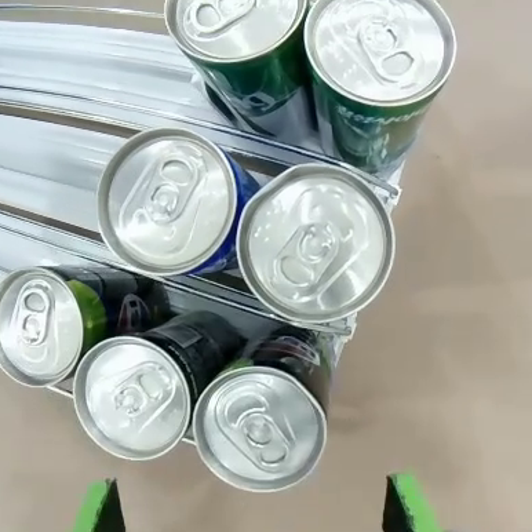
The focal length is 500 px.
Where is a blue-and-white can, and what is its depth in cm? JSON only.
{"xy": [174, 193], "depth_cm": 16.4}
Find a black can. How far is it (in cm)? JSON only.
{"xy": [201, 341], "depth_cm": 22.6}
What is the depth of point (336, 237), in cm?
15.7
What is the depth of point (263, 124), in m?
0.239
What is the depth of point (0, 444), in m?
0.360
